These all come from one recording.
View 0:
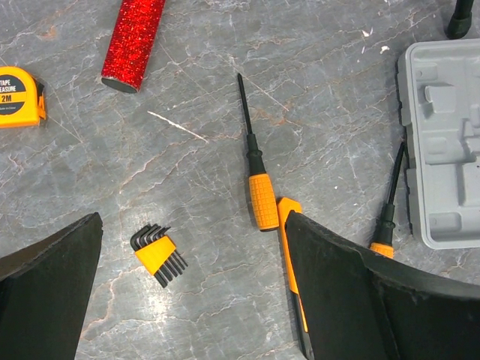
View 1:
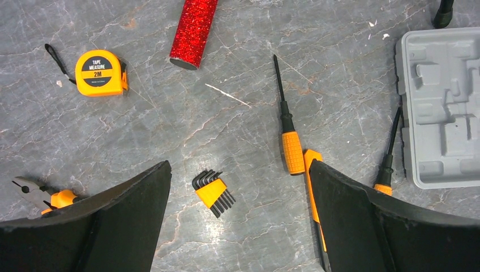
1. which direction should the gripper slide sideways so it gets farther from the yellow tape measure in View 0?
Right
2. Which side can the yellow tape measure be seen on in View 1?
Left
